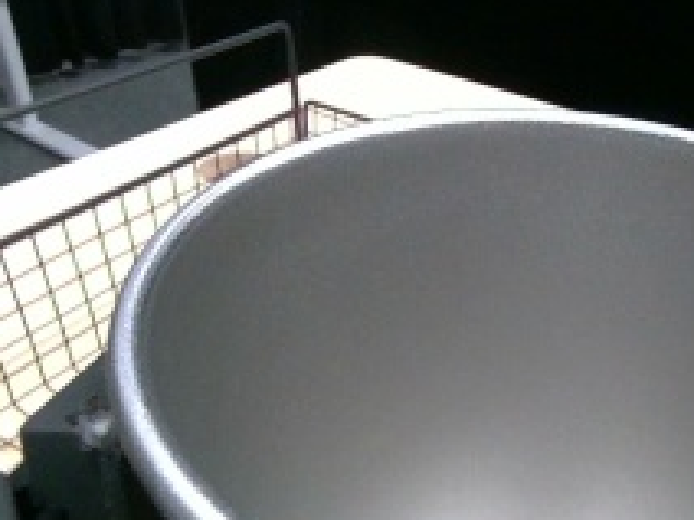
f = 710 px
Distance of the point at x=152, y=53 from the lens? 8.8 feet
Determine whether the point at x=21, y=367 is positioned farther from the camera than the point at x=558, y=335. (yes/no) Yes
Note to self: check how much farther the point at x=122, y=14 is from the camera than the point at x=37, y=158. 1.9 feet
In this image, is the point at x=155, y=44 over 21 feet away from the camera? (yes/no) No
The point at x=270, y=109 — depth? 1.9 feet
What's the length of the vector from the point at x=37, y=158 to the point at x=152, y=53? 2.8 feet
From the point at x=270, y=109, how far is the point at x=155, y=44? 7.6 feet
